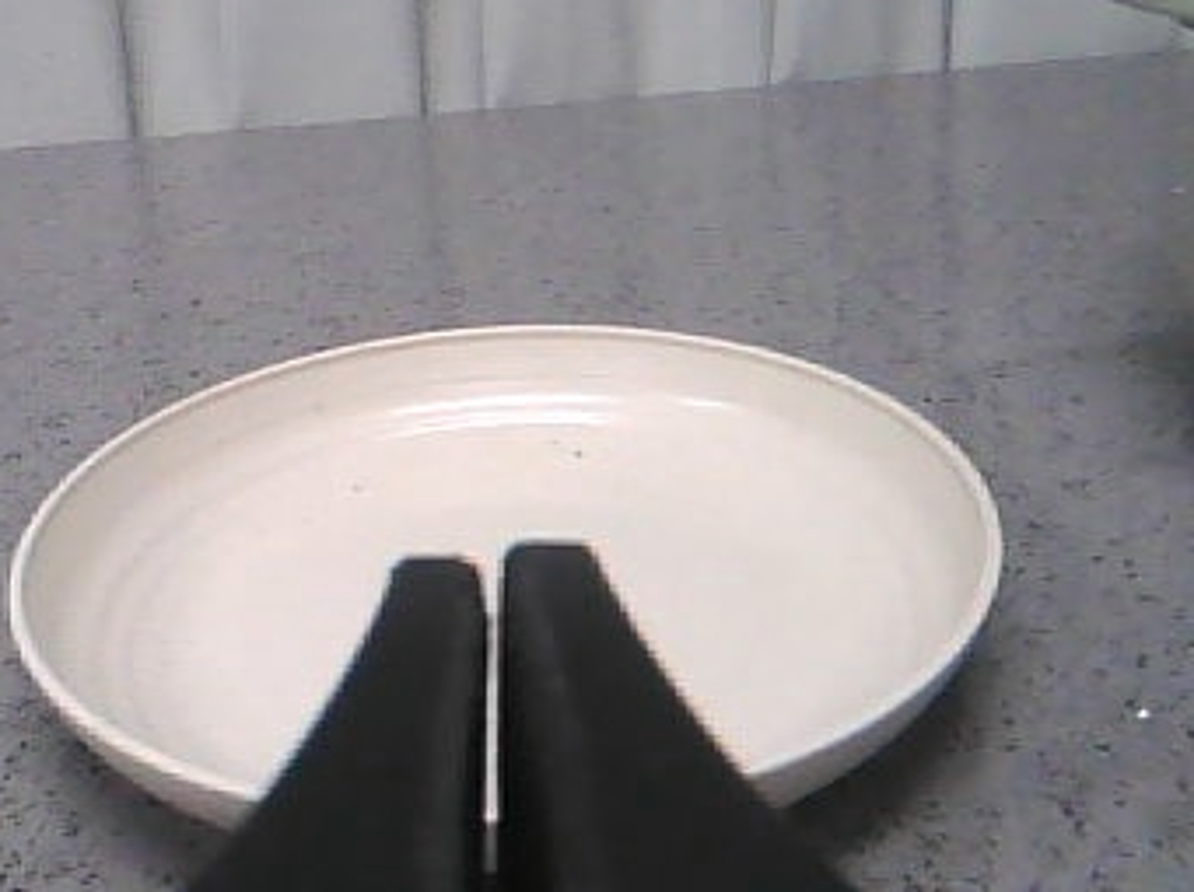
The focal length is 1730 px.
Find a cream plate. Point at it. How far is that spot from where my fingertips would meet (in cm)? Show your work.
Where the fingertips would meet: pixel (485, 670), depth ≈ 12.0 cm
Cream plate: pixel (793, 533), depth ≈ 37.7 cm
Forward = object depth − fingertip depth = 37.7 − 12.0 = 25.7 cm
Right of the fingertips ≈ 6.7 cm
Down from the fingertips ≈ 3.4 cm
Distance = √(forward² + right² + down²) = √(25.7² + 6.7² + 3.4²) = 26.8 cm
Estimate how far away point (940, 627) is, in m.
0.32
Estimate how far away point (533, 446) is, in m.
0.42
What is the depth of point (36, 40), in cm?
75.1
